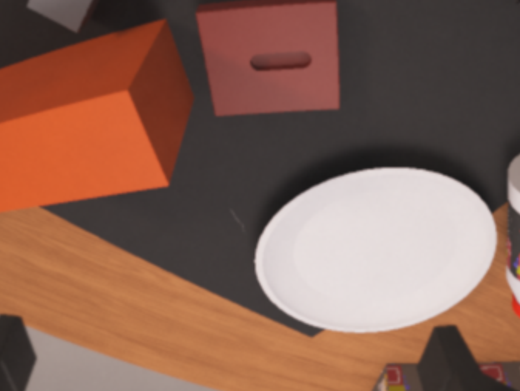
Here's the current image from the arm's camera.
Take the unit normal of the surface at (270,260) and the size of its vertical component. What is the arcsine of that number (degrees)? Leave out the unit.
59
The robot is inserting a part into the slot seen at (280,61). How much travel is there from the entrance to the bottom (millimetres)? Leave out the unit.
5
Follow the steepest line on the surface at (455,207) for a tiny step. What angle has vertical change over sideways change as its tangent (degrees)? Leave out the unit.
23
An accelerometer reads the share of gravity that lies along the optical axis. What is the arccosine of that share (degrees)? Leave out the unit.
42
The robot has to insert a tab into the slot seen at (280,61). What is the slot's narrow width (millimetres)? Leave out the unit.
9
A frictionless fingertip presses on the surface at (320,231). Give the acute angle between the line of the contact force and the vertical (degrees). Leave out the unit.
0
